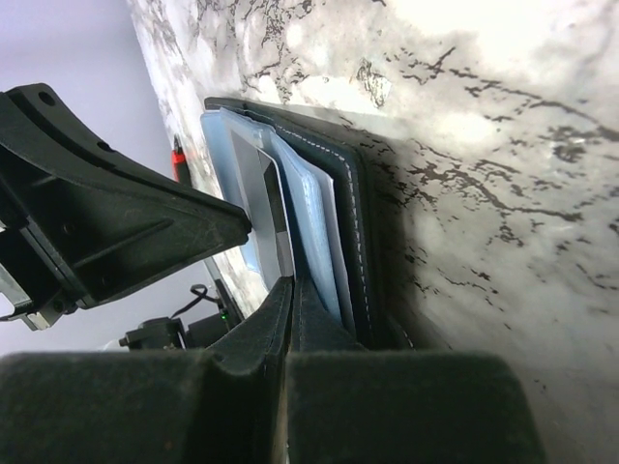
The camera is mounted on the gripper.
the point at <65, 337> vs the point at <446, 238> closest - the point at <446, 238>
the point at <156, 110> vs the point at <309, 249> closest - the point at <309, 249>
the point at <165, 66> vs the point at <73, 286> closest - the point at <73, 286>
camera-to-point at <96, 65> distance - 23 inches
the point at <156, 110> distance from the point at <309, 249> - 25 inches
